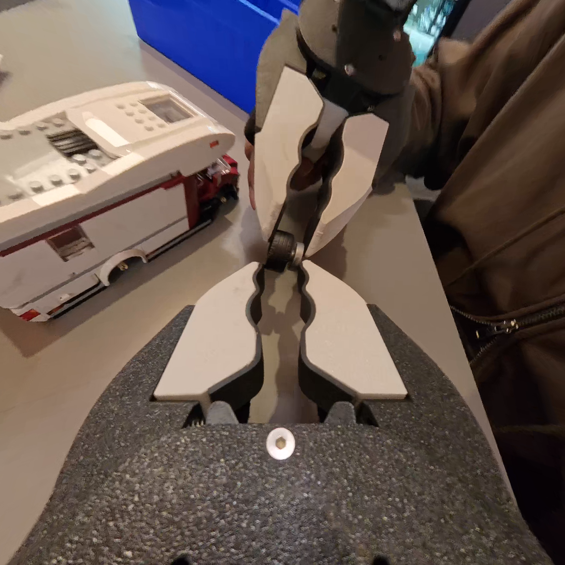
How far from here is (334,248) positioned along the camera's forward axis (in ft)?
0.794

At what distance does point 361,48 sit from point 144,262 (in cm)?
19.6

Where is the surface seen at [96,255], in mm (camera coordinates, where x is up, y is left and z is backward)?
(16, 112, -143)

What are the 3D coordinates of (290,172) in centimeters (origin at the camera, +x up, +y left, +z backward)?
(5.9, -0.4, -12.6)

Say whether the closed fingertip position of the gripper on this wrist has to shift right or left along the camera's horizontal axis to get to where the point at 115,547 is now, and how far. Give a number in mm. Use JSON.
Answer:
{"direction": "left", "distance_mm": 26}

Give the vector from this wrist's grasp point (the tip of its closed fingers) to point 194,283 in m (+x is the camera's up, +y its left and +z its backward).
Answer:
(-0.011, 0.068, -0.041)

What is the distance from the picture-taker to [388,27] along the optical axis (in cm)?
14.0

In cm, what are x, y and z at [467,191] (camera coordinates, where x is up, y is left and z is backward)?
(10.0, -20.3, -26.1)

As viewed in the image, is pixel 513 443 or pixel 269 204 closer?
pixel 269 204

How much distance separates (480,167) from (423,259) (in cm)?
11.0

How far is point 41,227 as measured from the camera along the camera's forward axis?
10.9cm

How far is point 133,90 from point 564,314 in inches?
13.42

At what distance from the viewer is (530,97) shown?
213 millimetres

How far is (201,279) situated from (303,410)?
0.396ft

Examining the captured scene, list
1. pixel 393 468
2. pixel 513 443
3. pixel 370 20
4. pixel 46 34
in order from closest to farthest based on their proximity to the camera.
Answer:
1. pixel 393 468
2. pixel 370 20
3. pixel 513 443
4. pixel 46 34

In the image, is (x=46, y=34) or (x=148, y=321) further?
(x=46, y=34)

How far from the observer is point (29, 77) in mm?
257

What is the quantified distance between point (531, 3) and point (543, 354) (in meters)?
0.340

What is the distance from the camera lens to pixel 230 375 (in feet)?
0.221

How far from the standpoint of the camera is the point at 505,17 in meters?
0.246

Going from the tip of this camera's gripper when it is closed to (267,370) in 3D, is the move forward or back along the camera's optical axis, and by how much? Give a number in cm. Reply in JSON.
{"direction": "forward", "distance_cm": 2.1}

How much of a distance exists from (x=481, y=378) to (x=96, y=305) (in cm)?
33.4

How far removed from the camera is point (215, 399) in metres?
0.064

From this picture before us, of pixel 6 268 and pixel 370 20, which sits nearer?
pixel 6 268

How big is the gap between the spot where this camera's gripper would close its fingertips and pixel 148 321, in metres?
0.100

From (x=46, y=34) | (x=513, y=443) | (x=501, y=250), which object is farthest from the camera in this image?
(x=46, y=34)

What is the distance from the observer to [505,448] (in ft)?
0.656
